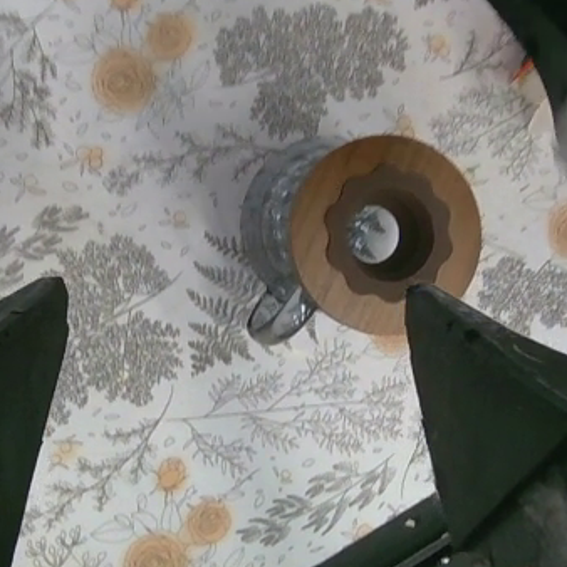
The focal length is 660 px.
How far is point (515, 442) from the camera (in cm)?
8.9
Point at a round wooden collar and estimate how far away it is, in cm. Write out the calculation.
Location: (396, 173)
Opposite edges: (302, 285), (464, 180)
Apparent size = sqrt((464 - 302)^2 + (285 - 180)^2) = 193 px
Actual size ≈ 9.9 cm
Distance = focal length * actual size / apparent size = 660 * 9.9 / 193 = 33.9 cm
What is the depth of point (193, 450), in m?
0.412
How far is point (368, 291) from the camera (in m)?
0.320
